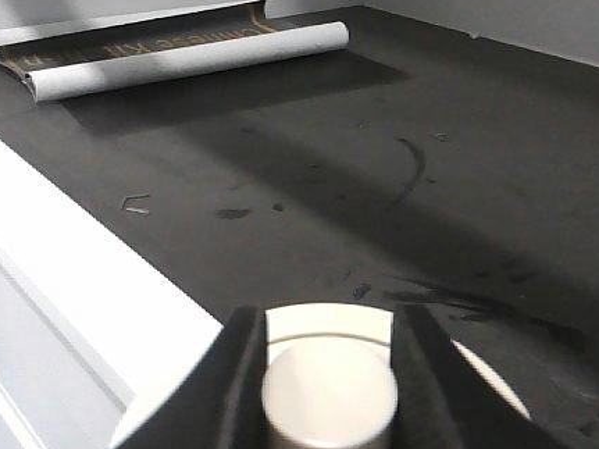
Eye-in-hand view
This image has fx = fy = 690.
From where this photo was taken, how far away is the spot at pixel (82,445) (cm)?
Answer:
47.0 cm.
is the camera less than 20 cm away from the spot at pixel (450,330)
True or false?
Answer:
False.
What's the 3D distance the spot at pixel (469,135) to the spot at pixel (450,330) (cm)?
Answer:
32.5 cm.
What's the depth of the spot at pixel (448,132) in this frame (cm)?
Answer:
70.4 cm.
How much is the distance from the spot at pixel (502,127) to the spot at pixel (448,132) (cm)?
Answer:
6.7 cm.
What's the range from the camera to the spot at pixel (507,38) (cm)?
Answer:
102.2 cm.
